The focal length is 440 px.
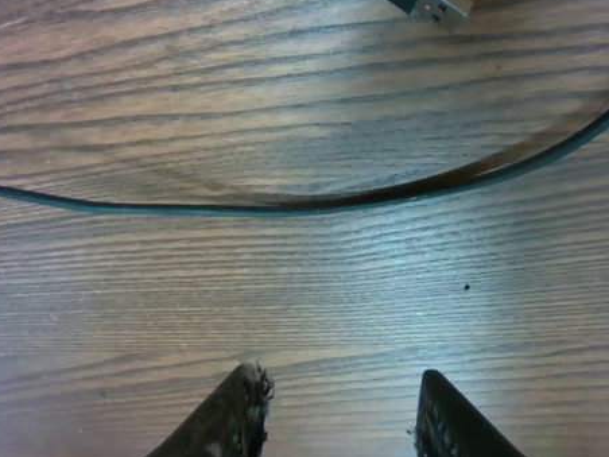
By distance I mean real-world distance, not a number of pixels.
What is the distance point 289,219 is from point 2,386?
10.47 inches

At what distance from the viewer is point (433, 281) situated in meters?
0.174

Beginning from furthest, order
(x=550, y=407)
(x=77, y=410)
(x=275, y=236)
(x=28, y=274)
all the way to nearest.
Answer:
(x=77, y=410)
(x=28, y=274)
(x=550, y=407)
(x=275, y=236)

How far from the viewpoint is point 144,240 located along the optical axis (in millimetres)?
200

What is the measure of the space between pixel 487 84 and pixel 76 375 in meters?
0.284

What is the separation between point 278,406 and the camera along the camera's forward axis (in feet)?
0.832

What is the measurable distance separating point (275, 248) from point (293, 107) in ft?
0.203

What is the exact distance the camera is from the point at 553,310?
16.8cm

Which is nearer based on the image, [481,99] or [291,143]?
[481,99]

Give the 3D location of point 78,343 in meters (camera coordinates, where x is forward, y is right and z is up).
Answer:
(0.260, -0.127, -0.065)

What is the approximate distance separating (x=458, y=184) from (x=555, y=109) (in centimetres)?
3.7

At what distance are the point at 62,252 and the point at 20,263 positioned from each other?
0.097 ft

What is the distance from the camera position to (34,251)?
22.2 centimetres

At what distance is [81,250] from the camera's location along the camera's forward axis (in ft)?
0.699

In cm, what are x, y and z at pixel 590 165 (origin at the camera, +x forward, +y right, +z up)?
(13.1, 9.2, 2.0)

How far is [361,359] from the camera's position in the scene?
21.2 centimetres

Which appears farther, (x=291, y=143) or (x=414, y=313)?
(x=414, y=313)

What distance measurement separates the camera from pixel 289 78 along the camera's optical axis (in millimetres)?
141

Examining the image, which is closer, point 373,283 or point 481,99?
point 481,99

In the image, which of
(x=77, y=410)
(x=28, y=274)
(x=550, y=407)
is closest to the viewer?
(x=550, y=407)

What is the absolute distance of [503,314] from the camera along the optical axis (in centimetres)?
17.5

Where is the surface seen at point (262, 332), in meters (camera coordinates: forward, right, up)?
(0.218, -0.020, -0.051)

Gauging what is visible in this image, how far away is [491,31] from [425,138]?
0.037m
